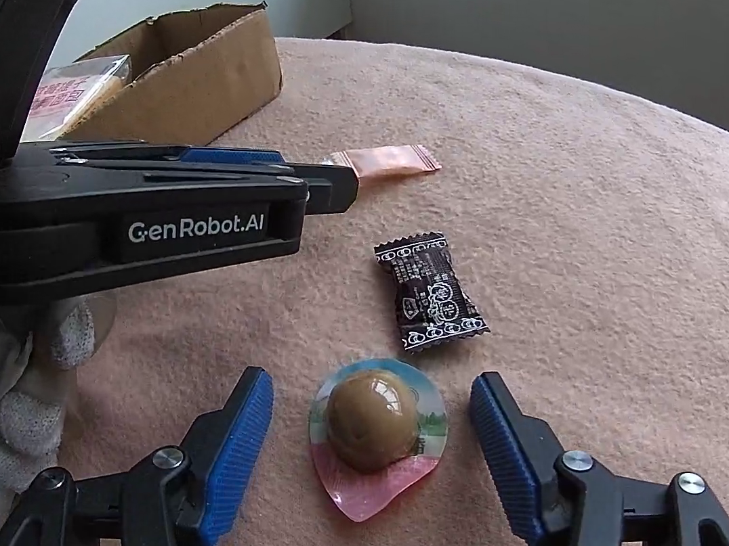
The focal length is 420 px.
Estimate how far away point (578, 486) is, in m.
0.063
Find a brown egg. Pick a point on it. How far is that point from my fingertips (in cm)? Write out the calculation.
Where the fingertips would meet: at (370, 386), depth ≈ 12.9 cm
Brown egg: at (370, 406), depth ≈ 10.6 cm
Forward = object depth - fingertip depth = 10.6 - 12.9 = -2.3 cm
Right of the fingertips ≈ 0.0 cm
Down from the fingertips ≈ -0.1 cm
Total distance = √(forward² + right² + down²) = √((-2.3)² + 0.0² + (-0.1)²) = 2.3 cm
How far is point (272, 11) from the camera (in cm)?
53.4
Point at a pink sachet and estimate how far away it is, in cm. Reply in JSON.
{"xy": [382, 162], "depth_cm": 18.9}
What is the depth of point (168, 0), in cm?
37.5
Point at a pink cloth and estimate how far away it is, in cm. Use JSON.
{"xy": [683, 300], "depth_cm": 13.4}
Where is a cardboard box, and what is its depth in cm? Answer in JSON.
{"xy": [204, 67], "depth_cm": 19.8}
